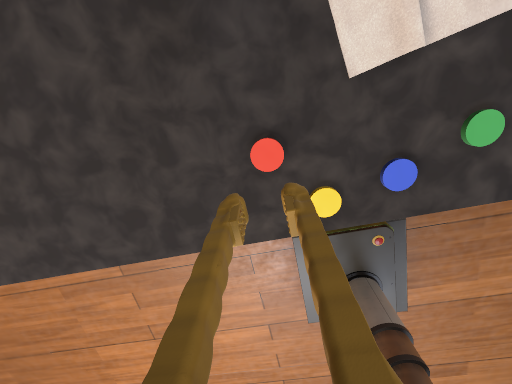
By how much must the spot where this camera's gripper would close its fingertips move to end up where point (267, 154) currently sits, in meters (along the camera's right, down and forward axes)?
(0.009, -0.059, 0.133)

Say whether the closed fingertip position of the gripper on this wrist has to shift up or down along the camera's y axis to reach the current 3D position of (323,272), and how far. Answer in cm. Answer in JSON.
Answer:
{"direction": "down", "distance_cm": 1.8}

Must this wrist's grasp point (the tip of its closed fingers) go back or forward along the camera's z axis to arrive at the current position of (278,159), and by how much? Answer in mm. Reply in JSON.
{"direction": "forward", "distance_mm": 135}

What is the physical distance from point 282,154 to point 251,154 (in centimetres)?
4.1

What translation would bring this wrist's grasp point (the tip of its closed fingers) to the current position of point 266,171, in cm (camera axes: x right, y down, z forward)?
(0.8, -3.7, 14.1)

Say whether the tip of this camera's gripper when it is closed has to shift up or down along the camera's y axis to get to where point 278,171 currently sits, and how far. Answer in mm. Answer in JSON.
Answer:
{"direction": "up", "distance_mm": 38}

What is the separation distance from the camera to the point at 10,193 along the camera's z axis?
1.145 ft

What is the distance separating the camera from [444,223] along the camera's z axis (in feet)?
3.87

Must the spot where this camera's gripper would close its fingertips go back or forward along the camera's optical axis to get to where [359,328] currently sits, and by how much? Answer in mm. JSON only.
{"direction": "back", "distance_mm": 112}

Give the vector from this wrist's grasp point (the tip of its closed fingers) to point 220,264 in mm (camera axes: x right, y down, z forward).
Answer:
(-22, 22, -68)

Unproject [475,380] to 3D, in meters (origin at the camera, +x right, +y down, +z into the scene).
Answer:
(1.455, 1.250, 1.552)

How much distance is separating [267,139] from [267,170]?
0.04 metres

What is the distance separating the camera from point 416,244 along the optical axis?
48.31 inches

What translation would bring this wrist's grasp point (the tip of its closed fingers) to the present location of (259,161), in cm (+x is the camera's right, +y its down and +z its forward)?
(-0.2, -5.0, 13.7)

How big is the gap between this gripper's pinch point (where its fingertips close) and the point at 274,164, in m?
0.15

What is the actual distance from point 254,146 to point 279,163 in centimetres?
4.0

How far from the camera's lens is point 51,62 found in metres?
0.29

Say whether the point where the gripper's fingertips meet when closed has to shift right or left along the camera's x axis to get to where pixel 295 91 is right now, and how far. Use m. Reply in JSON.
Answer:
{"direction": "right", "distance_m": 0.042}

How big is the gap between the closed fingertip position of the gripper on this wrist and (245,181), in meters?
0.16

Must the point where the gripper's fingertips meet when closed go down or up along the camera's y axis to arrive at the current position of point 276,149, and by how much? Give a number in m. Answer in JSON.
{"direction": "up", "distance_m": 0.065}
